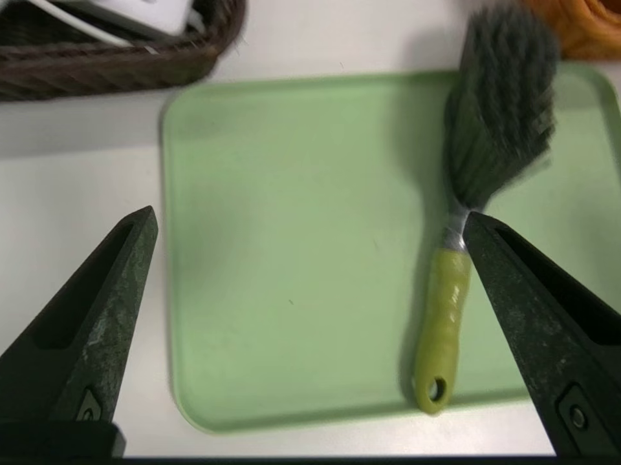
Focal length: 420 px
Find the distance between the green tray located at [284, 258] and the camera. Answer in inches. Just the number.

12.8

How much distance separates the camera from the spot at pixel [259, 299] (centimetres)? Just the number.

31.4

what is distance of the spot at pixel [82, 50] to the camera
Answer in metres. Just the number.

0.239

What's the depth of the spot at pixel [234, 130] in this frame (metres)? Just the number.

0.342

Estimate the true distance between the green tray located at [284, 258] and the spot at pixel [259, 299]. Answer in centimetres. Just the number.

3.8

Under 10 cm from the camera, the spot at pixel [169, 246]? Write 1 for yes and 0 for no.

0

